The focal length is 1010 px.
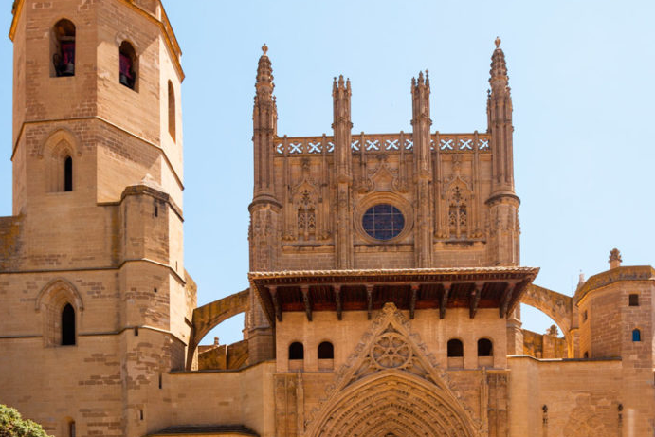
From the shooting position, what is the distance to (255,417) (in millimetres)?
27604

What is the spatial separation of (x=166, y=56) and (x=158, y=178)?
4.56 m

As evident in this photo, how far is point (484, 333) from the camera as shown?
27.8 metres

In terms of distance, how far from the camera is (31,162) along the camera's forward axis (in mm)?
30296

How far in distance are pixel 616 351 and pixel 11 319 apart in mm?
17404

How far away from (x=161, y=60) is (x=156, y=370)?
34.3 ft

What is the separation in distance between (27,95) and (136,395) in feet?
32.1

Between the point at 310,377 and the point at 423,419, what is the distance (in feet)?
11.1

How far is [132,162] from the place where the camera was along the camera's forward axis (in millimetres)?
31103

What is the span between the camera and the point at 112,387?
28.7 metres

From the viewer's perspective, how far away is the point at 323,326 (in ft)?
91.6

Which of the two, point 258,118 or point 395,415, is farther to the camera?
point 258,118

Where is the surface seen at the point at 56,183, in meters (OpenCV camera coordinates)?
(-8.12, -1.04, 30.42)

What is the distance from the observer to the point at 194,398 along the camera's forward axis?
93.3 feet

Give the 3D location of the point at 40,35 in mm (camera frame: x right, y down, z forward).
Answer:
(-8687, -5529, 30883)

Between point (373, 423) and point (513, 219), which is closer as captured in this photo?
point (373, 423)

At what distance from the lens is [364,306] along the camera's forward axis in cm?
2800

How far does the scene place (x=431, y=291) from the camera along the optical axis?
27637mm

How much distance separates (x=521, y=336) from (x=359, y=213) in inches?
269

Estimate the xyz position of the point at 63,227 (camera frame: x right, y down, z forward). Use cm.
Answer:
(-777, 28, 2990)

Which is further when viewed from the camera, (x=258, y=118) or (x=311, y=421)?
(x=258, y=118)
